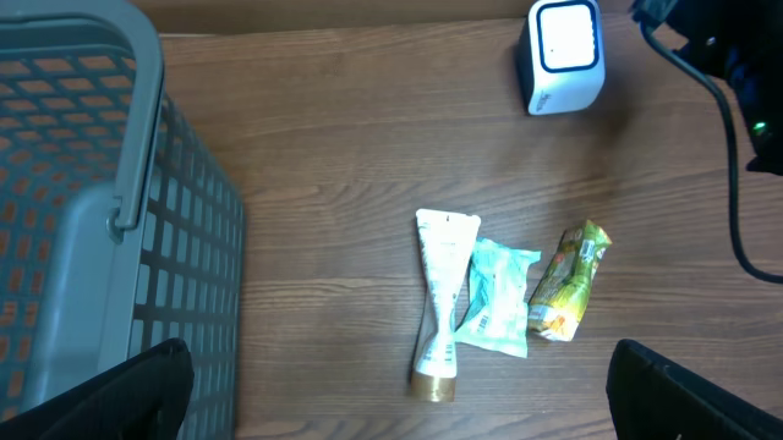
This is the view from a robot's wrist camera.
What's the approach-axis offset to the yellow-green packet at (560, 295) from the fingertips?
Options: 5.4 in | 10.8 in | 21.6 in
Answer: 10.8 in
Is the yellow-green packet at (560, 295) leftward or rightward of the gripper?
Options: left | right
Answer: right
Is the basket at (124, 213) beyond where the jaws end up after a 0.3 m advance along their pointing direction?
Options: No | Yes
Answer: No
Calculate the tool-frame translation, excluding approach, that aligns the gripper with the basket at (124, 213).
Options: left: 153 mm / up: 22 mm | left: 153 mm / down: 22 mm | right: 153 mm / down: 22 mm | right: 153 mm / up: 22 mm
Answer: left: 153 mm / down: 22 mm
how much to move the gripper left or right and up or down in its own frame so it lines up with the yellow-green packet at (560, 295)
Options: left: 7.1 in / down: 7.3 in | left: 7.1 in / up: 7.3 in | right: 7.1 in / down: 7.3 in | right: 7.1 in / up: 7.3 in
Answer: right: 7.1 in / down: 7.3 in
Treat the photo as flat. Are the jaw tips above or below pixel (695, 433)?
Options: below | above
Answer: above
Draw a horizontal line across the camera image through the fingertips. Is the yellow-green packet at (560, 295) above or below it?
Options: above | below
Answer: above
